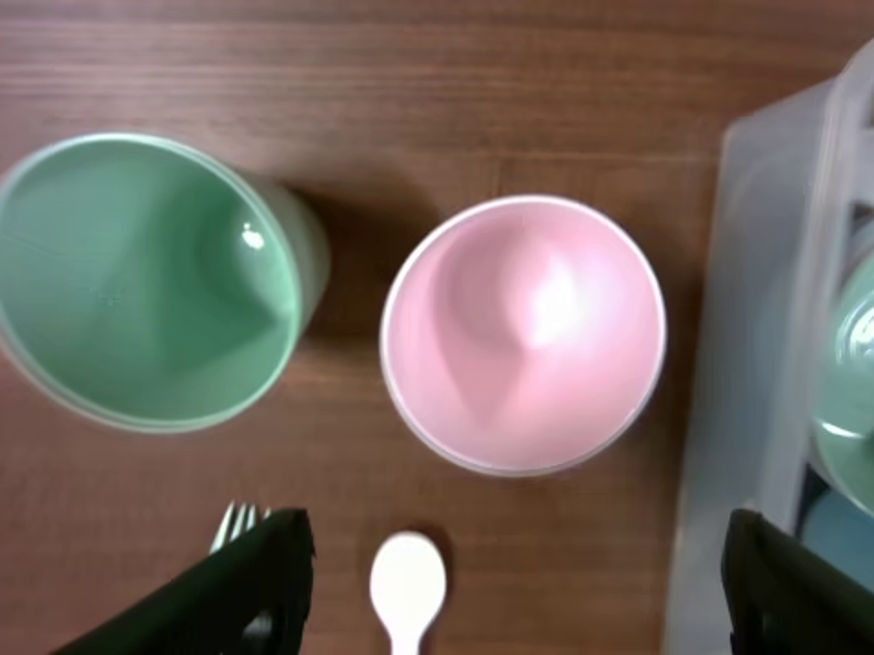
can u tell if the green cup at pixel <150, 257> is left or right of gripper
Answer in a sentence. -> The green cup at pixel <150, 257> lies to the gripper's left.
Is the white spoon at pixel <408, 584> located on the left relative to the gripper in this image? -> yep
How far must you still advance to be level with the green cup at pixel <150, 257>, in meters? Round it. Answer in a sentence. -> The forward offset of the green cup at pixel <150, 257> from the gripper's fingertips along the approach axis is 0.12 meters.
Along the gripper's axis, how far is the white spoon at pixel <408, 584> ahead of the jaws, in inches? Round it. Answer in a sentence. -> Depth-wise, along the approach, the white spoon at pixel <408, 584> lies in front of the fingers by 4 inches.
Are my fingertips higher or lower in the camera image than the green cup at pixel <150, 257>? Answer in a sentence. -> In the camera image, the fingertips appear lower than the green cup at pixel <150, 257>.
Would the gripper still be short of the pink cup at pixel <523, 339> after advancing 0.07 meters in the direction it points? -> yep
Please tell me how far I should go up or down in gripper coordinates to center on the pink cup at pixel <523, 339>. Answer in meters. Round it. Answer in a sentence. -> The up/down offset of the pink cup at pixel <523, 339> from the tool axis, in the tool frame, is 0.04 meters down.
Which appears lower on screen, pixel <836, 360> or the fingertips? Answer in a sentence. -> The fingertips are lower in the shot.
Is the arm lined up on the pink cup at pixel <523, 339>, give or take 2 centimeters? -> nope
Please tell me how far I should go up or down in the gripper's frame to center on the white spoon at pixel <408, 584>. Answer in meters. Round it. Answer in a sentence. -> The TCP, moving up or down in the tool frame to center on the white spoon at pixel <408, 584>, needs to go 0.14 meters down.
